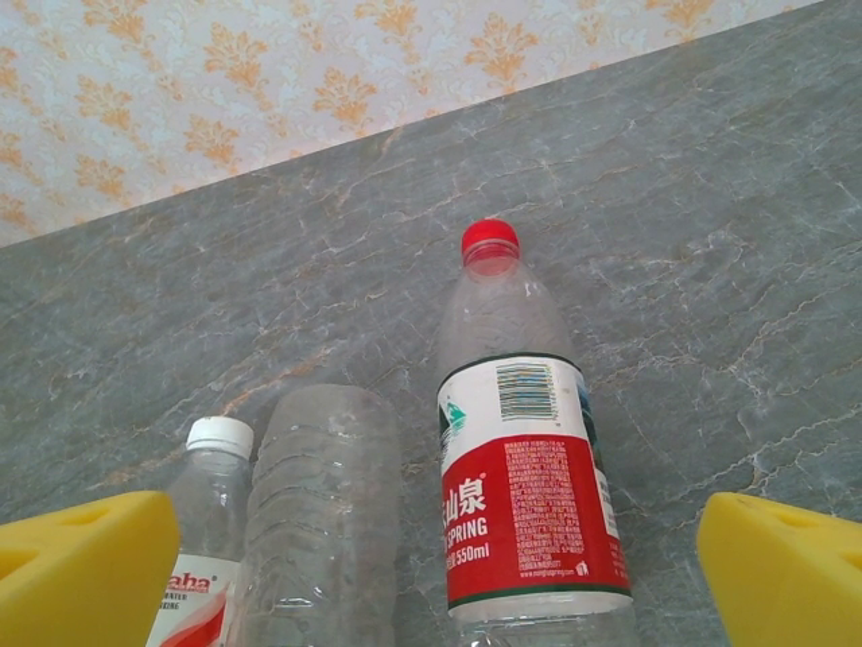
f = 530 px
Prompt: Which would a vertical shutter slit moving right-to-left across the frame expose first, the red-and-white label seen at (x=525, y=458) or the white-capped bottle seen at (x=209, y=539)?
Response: the red-and-white label

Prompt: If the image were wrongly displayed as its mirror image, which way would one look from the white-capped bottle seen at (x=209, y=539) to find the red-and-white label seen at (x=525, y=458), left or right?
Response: left

